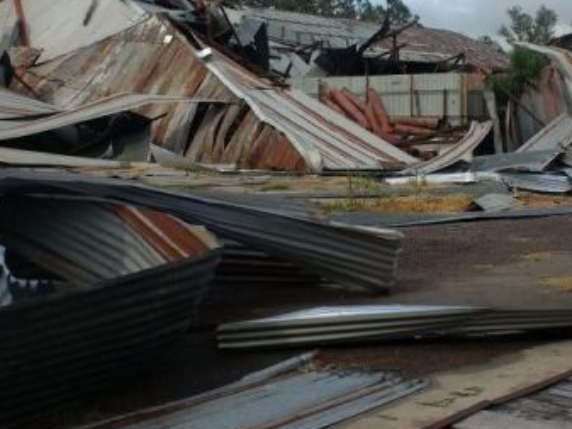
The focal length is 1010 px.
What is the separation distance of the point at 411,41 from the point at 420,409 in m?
30.9

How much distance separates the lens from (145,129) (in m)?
19.9

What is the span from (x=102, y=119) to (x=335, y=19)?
18.7 m

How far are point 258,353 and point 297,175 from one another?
12.9 metres

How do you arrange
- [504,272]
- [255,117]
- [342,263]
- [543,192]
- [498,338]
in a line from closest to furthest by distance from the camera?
[498,338]
[342,263]
[504,272]
[543,192]
[255,117]

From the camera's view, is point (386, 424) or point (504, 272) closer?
point (386, 424)

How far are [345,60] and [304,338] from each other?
20.6 meters

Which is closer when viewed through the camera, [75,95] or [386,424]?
[386,424]

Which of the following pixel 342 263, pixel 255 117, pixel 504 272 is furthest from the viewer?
pixel 255 117

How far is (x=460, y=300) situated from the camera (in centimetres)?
684

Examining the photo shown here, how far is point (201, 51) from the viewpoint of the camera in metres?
21.2

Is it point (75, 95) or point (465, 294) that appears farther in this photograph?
point (75, 95)

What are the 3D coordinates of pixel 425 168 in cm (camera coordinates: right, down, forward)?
(259, -85, 1867)

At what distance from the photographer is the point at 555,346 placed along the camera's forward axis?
204 inches

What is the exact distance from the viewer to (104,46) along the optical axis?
22.4 metres

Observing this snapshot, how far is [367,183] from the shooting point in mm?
16229

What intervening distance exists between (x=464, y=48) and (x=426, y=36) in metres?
1.46

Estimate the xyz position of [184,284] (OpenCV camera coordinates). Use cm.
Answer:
(-45, 31, 460)

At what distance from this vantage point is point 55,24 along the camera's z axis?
2346 centimetres

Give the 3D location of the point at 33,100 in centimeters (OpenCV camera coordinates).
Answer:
(-460, -210, 1915)

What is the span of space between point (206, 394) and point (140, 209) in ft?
4.38

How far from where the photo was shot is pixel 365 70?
999 inches

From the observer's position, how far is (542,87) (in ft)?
75.9
